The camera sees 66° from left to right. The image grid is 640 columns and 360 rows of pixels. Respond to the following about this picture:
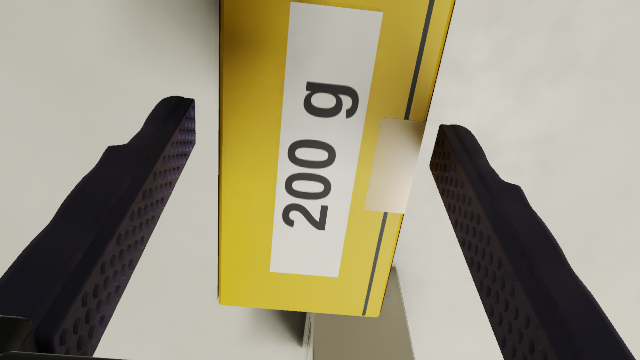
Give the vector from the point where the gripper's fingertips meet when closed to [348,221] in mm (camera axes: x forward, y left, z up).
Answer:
(-6, -11, -30)

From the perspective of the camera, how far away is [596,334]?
0.287 ft

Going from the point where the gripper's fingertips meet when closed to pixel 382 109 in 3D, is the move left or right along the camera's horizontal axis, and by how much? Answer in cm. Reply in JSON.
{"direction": "right", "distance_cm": 1.9}

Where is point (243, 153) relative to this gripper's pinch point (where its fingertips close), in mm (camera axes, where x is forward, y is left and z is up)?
(-19, 22, -8)

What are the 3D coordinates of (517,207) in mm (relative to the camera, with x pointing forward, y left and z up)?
(123, -49, -7)

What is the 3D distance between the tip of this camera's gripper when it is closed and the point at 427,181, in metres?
0.225

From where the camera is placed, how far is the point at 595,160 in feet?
1.203

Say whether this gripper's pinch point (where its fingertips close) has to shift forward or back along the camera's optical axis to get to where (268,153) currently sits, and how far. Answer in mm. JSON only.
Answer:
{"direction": "back", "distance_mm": 19}

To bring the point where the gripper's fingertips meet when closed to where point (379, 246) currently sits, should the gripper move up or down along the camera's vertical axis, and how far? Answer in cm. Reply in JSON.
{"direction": "down", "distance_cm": 3.8}

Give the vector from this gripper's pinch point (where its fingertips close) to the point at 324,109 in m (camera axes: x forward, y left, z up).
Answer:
(-0.026, -0.003, 0.004)

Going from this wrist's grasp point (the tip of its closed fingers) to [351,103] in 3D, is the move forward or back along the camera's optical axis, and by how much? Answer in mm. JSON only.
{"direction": "back", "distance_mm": 27}

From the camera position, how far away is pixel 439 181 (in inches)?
6.18

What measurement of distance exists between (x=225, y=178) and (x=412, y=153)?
0.058 meters

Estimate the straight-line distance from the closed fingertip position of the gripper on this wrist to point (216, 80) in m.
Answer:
0.188

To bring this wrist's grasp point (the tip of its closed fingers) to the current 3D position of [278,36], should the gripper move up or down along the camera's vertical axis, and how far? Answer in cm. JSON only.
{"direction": "up", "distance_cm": 2.2}

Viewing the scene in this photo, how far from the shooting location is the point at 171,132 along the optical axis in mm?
138

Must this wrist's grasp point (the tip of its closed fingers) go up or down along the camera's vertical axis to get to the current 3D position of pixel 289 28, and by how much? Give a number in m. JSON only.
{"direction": "up", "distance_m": 0.024}

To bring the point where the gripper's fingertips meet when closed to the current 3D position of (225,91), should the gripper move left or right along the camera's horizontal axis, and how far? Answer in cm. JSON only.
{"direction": "left", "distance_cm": 2.5}

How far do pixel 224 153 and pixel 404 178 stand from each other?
56 millimetres

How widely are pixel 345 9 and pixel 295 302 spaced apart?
10.5 cm
